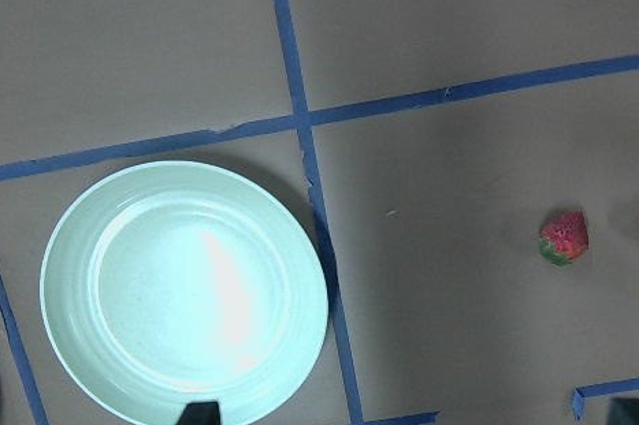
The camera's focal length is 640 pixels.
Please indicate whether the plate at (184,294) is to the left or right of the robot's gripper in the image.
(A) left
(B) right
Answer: A
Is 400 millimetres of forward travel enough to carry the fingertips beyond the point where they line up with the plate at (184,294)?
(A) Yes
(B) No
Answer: A
